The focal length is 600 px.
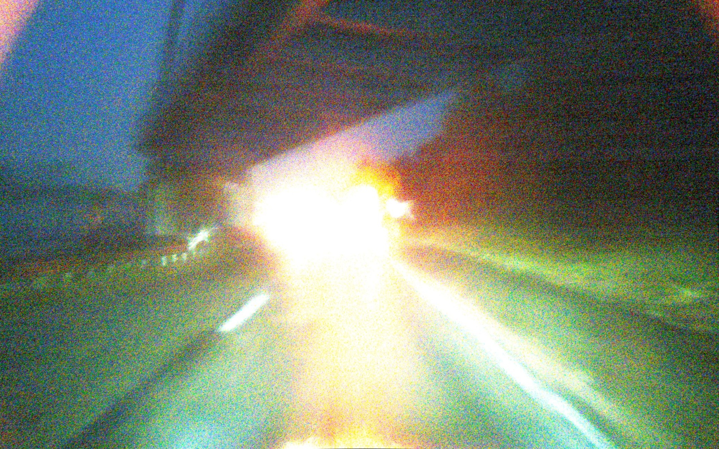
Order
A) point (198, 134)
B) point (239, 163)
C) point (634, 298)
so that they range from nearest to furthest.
point (634, 298) < point (198, 134) < point (239, 163)

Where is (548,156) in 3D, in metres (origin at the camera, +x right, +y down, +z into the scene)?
(8.30, -2.77, 27.48)

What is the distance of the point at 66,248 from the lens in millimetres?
61192

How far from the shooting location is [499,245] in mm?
25411

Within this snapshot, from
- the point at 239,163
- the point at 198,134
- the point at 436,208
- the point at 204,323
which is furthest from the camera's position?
the point at 436,208

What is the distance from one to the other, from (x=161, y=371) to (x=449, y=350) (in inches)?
126

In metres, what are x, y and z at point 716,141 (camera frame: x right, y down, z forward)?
(9.12, -1.96, 15.70)

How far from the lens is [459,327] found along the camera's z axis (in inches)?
334

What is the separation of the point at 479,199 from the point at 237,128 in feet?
54.4

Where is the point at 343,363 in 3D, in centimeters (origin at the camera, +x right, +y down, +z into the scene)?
(-24, 152, 672)

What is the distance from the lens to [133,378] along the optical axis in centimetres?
593

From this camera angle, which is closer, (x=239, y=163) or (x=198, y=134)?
(x=198, y=134)

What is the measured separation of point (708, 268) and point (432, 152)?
4435 cm

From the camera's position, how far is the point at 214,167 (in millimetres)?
41840

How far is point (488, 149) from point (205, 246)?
19198 millimetres

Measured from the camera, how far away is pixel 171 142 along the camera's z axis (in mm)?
32239

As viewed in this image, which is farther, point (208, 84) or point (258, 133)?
point (258, 133)

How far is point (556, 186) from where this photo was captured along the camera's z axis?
27.1 metres

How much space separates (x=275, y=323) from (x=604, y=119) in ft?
63.1

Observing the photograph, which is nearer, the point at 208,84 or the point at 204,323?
the point at 204,323

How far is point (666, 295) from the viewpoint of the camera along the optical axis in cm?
1016

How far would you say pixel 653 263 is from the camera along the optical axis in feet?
42.9

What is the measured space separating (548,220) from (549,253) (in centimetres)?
733
